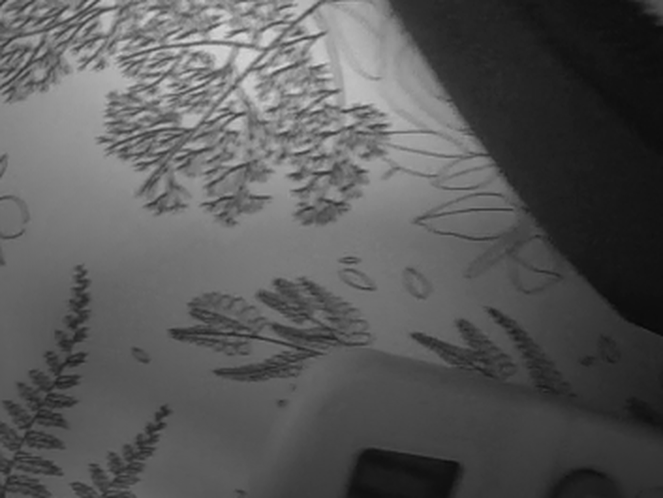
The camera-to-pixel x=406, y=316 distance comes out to 13 cm.
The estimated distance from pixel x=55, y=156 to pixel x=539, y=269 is 9 cm.
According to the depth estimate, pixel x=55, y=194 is 12 cm from the camera.
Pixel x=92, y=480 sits 12 cm from the camera.
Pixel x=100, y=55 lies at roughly 12 cm from the camera.
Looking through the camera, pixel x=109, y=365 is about 12 cm away.
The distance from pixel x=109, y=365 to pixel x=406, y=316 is 5 cm.
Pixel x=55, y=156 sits 12 cm from the camera.
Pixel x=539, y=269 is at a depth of 13 cm.
